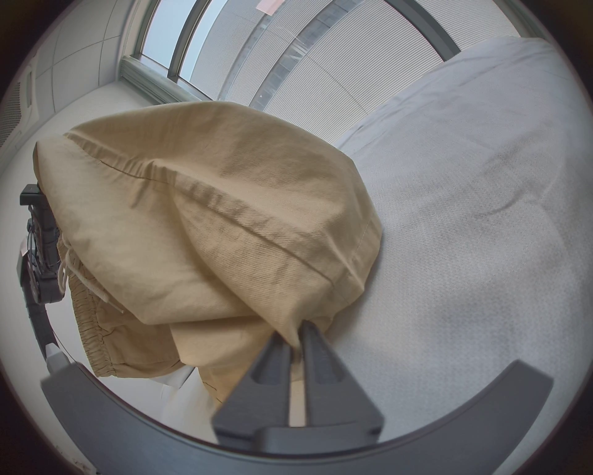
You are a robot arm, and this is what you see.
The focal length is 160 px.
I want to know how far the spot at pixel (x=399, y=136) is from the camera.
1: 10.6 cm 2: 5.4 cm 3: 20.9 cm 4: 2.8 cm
3
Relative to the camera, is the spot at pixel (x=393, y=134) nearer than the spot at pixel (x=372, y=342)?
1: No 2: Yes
1
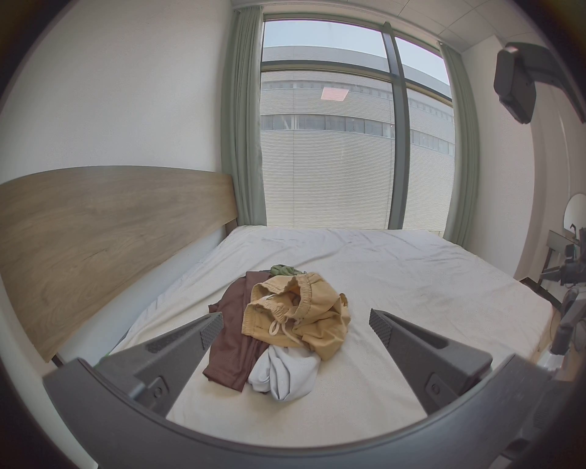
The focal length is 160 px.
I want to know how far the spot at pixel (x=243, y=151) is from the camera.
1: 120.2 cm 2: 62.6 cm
1
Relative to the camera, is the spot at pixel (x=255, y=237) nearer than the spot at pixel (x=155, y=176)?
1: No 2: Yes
1
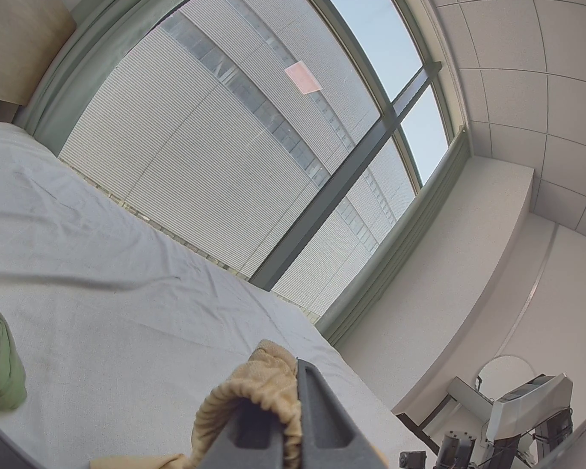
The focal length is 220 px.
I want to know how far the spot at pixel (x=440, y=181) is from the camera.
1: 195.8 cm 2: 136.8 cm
1
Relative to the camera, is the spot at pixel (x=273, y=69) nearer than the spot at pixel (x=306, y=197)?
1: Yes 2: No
1
